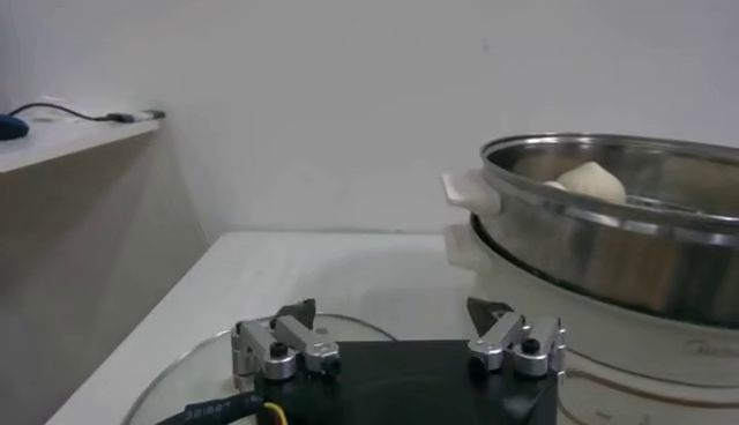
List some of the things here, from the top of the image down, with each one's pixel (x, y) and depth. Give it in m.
1. dark blue computer mouse: [10, 127]; 0.452 m
2. white steamed bun: [589, 178]; 0.410 m
3. stainless steel steamer pot: [672, 252]; 0.234 m

